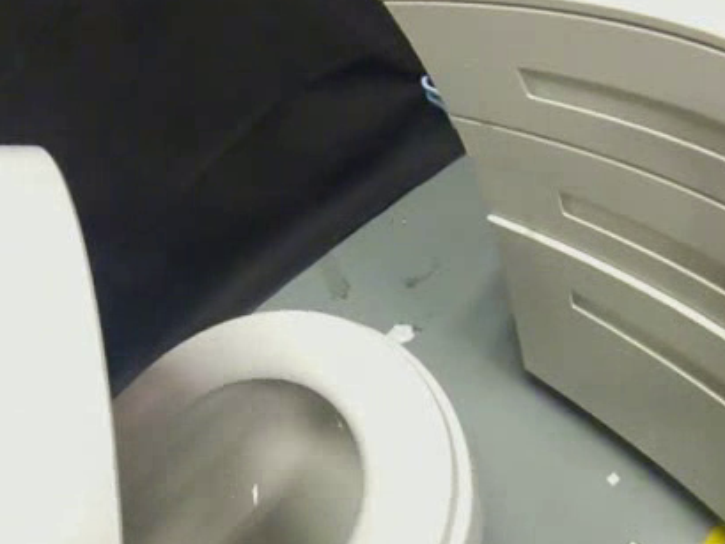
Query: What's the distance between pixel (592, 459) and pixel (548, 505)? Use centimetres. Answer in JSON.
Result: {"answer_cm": 10.3}
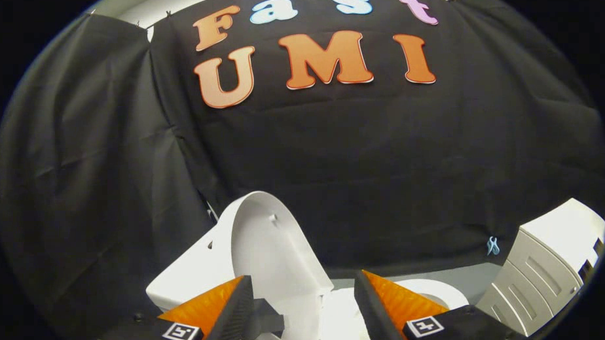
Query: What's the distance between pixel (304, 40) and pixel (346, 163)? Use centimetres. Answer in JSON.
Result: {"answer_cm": 73.0}
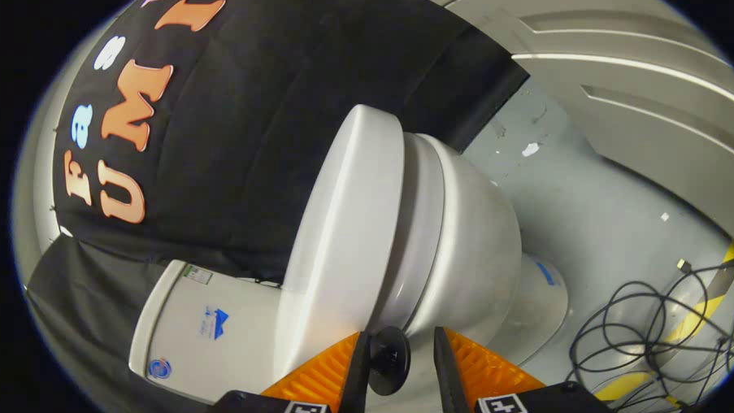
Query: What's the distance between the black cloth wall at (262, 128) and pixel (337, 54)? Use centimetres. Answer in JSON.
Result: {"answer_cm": 42.7}
